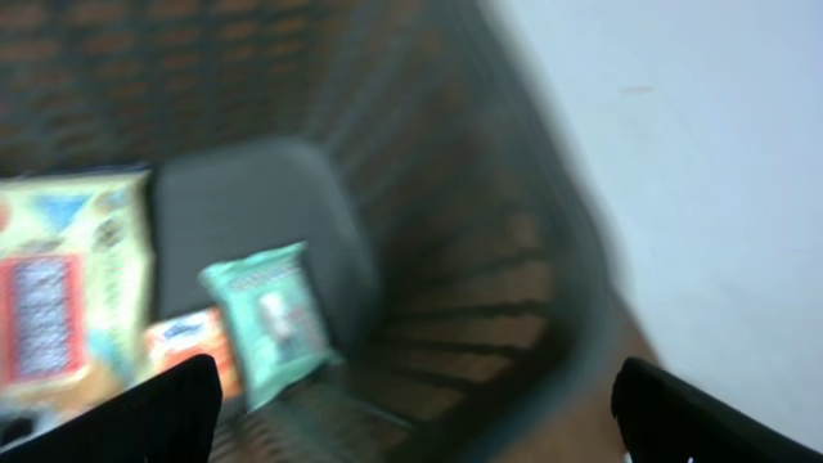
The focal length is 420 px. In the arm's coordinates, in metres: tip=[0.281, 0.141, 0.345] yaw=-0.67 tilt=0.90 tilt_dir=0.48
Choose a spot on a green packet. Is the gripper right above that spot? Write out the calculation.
Green packet: pixel (273, 322)
Spot straight below the gripper: (247, 378)
Error right in the picture ≈ 0.016 m
Error up in the picture ≈ 0.048 m
Picture right, in the arm's axes = (cos(yaw), sin(yaw)) = (cos(-0.67), sin(-0.67)) = (0.784, -0.621)
Picture up, in the arm's axes = (-sin(yaw), cos(yaw)) = (0.621, 0.784)
Move = error right × picture right + error up × picture up = 0.016 × (0.784, -0.621) + 0.048 × (0.621, 0.784) = (0.042, 0.028) m
Goal = tip + move = (0.281, 0.141) + (0.042, 0.028) = (0.323, 0.169) m
Length of the move = √(0.042² + 0.028²) = 0.050 m
Lined up (within 0.02 m)? 0.050 ≥ 0.02, so no
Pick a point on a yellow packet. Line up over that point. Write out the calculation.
Yellow packet: pixel (71, 283)
Spot straight below the gripper: (247, 378)
Error right in the picture ≈ -0.130 m
Error up in the picture ≈ 0.063 m
Picture right, in the arm's axes = (cos(yaw), sin(yaw)) = (cos(-0.67), sin(-0.67)) = (0.784, -0.621)
Picture up, in the arm's axes = (-sin(yaw), cos(yaw)) = (0.621, 0.784)
Move = error right × picture right + error up × picture up = -0.130 × (0.784, -0.621) + 0.063 × (0.621, 0.784) = (-0.063, 0.130) m
Goal = tip + move = (0.281, 0.141) + (-0.063, 0.130) = (0.218, 0.271) m
Length of the move = √((-0.063)² + 0.130²) = 0.144 m
Lined up before moving (within 0.02 m)? 0.144 ≥ 0.02, so no
